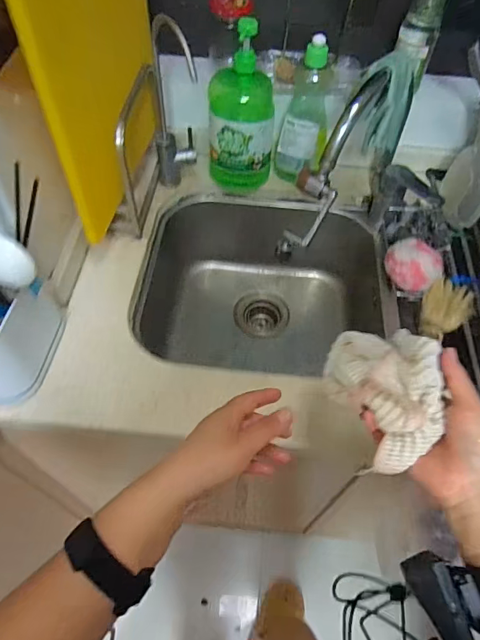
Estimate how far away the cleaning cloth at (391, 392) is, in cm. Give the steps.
Edges: (398, 329), (397, 473)
True span ~ 12.9 cm
Span in the image = sqrt((398 - 397)**2 + (473 - 329)**2) = 144 px
Focal length ~ 440 px
Distance = focal length * true span / span in the image = 440 * 12.9 / 144 = 39.4 cm
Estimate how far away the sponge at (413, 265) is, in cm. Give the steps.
Edges: (384, 266), (443, 266)
True span ~ 9.6 cm
Span in the image = 443 - 384 = 59 px
Distance = focal length * true span / span in the image = 440 * 9.6 / 59 = 71.6 cm
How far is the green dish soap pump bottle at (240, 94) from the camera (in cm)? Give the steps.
Edges: (240, 18), (243, 192)
True span ~ 30.0 cm
Span in the image = sqrt((243 - 240)**2 + (192 - 18)**2) = 174 px
Distance = focal length * true span / span in the image = 440 * 30.0 / 174 = 75.9 cm
